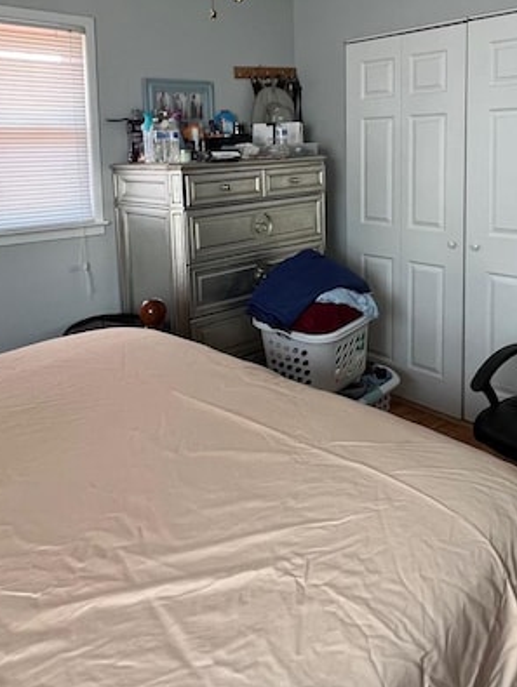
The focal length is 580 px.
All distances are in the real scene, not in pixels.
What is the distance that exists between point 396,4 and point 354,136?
30.6 inches

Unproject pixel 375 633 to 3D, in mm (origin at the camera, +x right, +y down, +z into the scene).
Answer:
(161, 379, 919)

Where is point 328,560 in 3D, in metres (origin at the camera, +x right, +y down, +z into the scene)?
(0.11, 0.33, 1.04)

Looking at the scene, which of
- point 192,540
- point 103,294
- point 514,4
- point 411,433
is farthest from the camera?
point 103,294

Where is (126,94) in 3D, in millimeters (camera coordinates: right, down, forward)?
(-697, -1320, 2797)

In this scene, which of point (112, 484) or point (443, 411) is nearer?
point (112, 484)

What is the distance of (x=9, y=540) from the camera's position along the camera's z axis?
112 centimetres

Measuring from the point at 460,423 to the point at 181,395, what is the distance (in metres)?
2.13

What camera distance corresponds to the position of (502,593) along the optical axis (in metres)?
1.07

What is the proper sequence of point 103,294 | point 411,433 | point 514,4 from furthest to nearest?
point 103,294, point 514,4, point 411,433

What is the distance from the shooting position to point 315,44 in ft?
10.8

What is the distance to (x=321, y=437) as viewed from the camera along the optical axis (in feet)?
4.59

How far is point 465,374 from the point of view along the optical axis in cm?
319

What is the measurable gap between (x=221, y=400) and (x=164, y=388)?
0.18 metres

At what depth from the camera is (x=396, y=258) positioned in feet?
10.9

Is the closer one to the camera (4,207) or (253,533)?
(253,533)

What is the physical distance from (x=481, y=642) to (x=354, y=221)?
2.74 metres

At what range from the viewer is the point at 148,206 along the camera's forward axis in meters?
2.75

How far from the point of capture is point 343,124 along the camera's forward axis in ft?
10.9

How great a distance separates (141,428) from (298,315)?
53.8 inches

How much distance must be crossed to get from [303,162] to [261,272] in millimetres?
680

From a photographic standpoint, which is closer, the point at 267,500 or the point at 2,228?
the point at 267,500

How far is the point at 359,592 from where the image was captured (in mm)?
977
